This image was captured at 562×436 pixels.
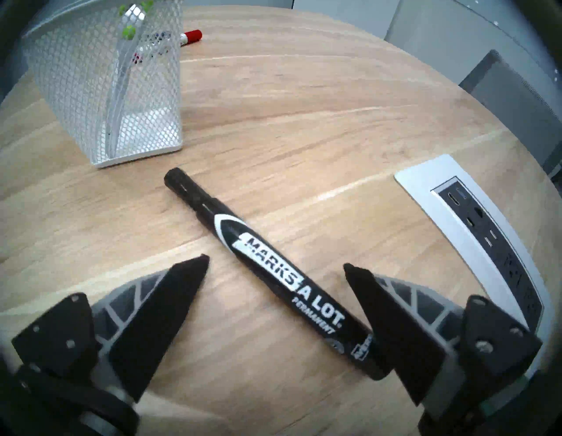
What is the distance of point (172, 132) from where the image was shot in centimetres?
14.6

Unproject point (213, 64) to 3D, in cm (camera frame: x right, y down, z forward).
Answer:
(-8.7, -19.8, 26.4)

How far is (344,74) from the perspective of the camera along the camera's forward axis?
31.6 centimetres

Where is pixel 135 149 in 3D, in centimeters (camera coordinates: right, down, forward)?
(-10.2, -4.5, 14.2)

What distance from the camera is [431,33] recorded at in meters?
1.63

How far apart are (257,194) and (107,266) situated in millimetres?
102

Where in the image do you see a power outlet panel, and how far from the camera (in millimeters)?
(475,231), 170 millimeters

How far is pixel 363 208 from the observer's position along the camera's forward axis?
162 mm

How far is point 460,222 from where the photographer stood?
0.17 meters

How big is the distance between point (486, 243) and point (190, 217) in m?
0.25

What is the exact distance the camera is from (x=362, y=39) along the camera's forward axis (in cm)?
52.5

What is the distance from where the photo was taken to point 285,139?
7.61 inches

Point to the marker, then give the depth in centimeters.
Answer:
(274, 267), 10.1 centimeters

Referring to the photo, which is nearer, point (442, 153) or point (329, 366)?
point (329, 366)

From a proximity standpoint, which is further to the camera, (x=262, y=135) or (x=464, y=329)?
(x=262, y=135)

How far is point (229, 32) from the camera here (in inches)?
14.31

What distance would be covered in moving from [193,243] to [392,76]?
0.46 meters

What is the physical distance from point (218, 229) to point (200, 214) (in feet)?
0.05

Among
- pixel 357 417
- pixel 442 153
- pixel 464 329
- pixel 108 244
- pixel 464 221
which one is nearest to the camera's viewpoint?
pixel 464 329
